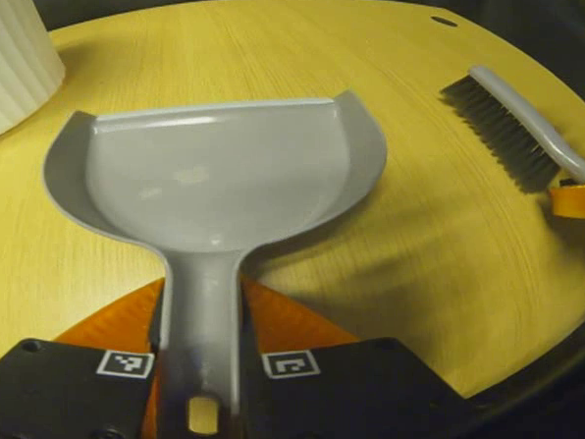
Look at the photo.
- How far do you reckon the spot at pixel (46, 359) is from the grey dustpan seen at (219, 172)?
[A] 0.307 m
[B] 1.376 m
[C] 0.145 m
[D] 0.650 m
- C
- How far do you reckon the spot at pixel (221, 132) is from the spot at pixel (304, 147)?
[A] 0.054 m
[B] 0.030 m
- A
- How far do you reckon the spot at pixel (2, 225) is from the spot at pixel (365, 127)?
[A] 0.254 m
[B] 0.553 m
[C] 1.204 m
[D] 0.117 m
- A
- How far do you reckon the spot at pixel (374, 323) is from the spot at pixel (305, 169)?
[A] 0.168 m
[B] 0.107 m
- B
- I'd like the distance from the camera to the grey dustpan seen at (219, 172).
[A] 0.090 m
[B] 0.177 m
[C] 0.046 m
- B
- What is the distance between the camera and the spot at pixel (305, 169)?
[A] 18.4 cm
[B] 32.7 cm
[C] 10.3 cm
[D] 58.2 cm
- A
